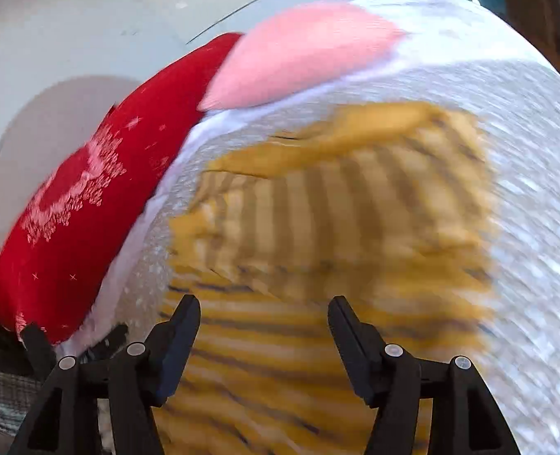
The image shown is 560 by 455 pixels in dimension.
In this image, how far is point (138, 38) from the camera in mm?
1418

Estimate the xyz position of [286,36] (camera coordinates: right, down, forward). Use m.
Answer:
(0.016, -0.310, 0.325)

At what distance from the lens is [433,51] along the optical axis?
27.3cm

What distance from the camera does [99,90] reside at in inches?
46.46

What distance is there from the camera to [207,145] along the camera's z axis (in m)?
0.433

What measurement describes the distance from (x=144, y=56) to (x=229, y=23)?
2.456 feet

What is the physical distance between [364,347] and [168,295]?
24.0 centimetres

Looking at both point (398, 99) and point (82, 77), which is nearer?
point (398, 99)

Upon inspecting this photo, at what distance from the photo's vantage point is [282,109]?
368 millimetres

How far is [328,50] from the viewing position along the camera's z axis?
12.00 inches

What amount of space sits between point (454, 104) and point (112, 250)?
0.549 m

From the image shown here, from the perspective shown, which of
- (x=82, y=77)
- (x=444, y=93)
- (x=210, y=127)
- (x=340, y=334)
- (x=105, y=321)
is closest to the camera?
(x=340, y=334)

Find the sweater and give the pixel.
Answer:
(333, 237)

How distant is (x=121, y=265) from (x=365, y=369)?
40.8 cm

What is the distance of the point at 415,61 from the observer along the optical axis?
278mm

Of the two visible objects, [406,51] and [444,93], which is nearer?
[444,93]

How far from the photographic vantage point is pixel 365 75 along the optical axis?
1.023 ft

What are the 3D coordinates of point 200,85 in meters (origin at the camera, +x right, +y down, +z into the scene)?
(-0.178, -0.329, 0.496)
